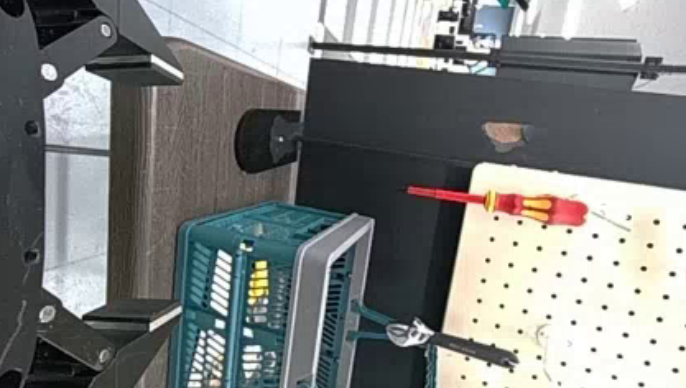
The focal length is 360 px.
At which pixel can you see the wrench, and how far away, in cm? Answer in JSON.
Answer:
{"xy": [451, 342], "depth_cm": 41.4}

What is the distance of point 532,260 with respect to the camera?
0.464 meters

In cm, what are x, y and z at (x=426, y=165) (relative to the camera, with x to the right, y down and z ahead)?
(12.6, -4.3, 53.3)

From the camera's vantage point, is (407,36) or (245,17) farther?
(407,36)

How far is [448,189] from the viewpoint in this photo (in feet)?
1.726

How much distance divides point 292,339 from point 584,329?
1.260 ft

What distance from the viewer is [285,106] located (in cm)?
53.0

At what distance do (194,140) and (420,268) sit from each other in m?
0.373

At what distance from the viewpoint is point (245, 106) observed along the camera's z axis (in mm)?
427

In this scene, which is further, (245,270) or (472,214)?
(472,214)

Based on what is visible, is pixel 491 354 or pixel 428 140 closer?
pixel 491 354

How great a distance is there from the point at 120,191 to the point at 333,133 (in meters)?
0.336

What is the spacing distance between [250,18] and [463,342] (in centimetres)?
131.3

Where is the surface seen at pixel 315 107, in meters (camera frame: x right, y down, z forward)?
(-0.046, -0.142, 0.583)

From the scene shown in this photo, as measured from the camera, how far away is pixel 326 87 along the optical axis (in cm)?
57.5

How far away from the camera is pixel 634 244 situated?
1.413 ft

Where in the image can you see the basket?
(275, 300)

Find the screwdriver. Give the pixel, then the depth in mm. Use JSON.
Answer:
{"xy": [504, 201], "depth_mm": 387}

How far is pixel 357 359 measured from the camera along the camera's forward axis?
2.031 feet

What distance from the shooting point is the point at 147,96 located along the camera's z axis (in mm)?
289
